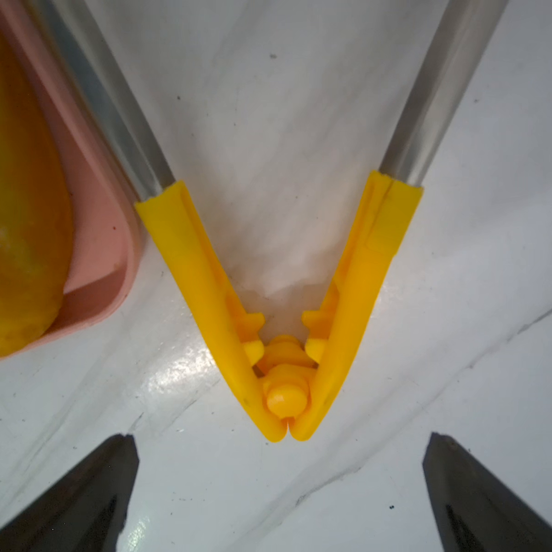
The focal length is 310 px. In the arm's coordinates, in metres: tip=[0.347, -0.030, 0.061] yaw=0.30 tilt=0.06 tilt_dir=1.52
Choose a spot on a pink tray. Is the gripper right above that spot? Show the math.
Pink tray: at (106, 251)
Going straight down, the gripper lands at: (281, 398)
Error right in the picture ≈ -0.066 m
Error up in the picture ≈ 0.045 m
Picture right, in the arm's axes = (cos(yaw), sin(yaw)) = (cos(0.30), sin(0.30)) = (0.955, 0.296)
Picture up, in the arm's axes = (-sin(yaw), cos(yaw)) = (-0.296, 0.955)
Move = error right × picture right + error up × picture up = -0.066 × (0.955, 0.296) + 0.045 × (-0.296, 0.955) = (-0.076, 0.023) m
Goal = tip + move = (0.347, -0.030) + (-0.076, 0.023) = (0.271, -0.007) m
Length of the move = √((-0.076)² + 0.023²) = 0.079 m
Lined up (within 0.02 m)? 0.079 ≥ 0.02, so no
